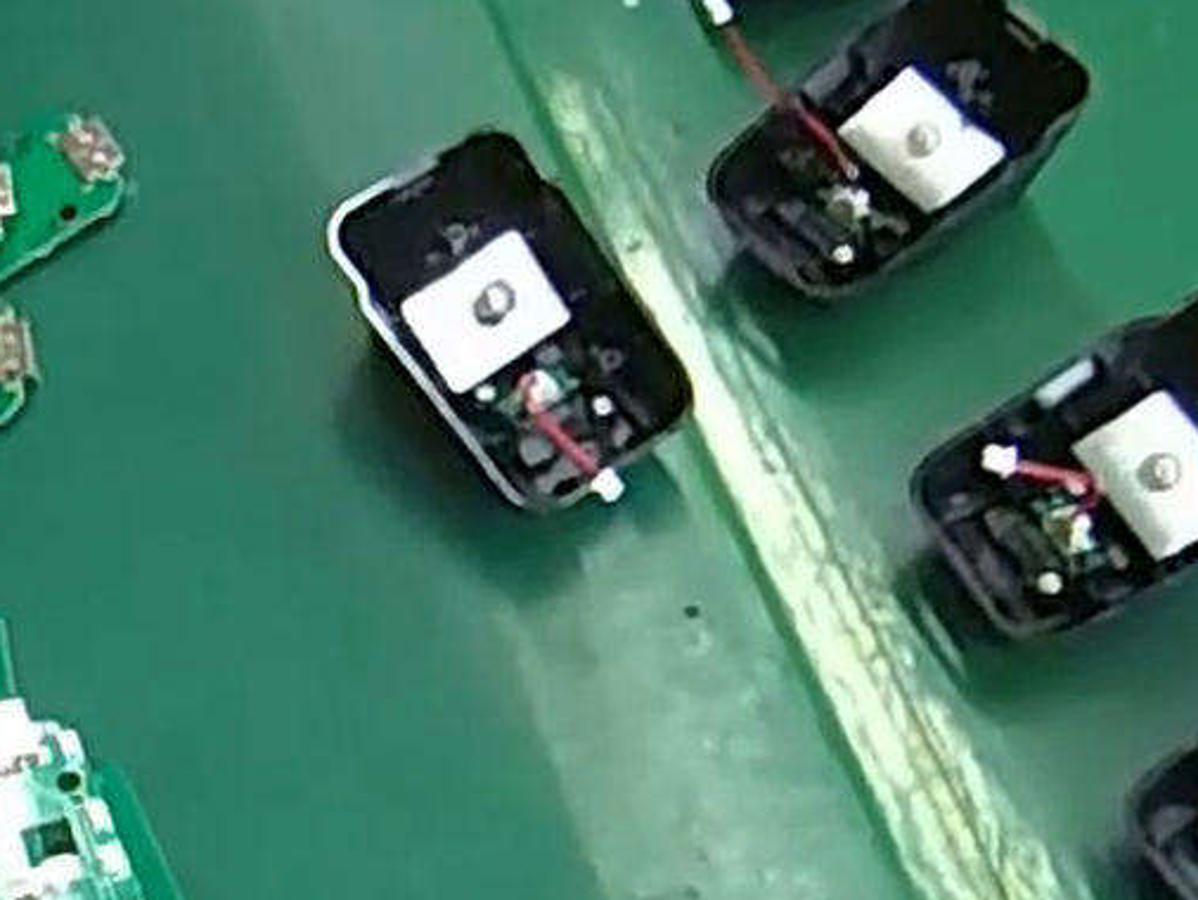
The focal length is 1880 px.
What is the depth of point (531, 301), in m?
0.341
